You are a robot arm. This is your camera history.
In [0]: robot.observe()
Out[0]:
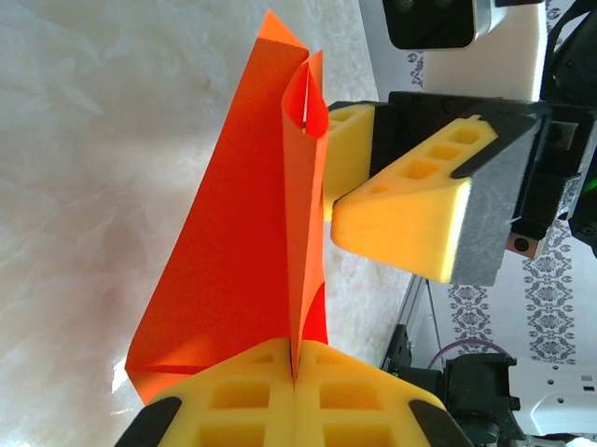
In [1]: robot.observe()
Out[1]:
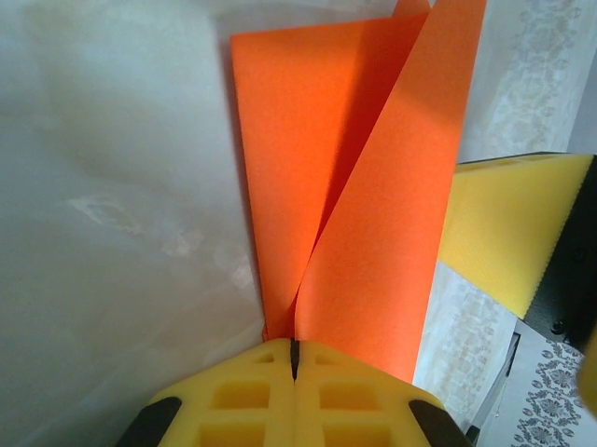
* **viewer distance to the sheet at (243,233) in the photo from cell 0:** 11cm
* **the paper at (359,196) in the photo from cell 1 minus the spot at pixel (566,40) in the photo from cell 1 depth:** -17cm
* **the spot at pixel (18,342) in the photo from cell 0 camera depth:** 13cm
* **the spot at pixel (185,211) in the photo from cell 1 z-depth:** 6cm
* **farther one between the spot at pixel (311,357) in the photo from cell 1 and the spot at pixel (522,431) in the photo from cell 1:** the spot at pixel (522,431) in the photo from cell 1
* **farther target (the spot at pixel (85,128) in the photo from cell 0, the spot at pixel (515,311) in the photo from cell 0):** the spot at pixel (515,311) in the photo from cell 0
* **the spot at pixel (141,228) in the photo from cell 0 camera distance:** 18cm
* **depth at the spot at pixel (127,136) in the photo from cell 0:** 18cm
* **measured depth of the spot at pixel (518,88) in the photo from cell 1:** 20cm
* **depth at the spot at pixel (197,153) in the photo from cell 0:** 22cm
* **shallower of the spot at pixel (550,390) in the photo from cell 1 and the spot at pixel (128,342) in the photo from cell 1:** the spot at pixel (128,342) in the photo from cell 1
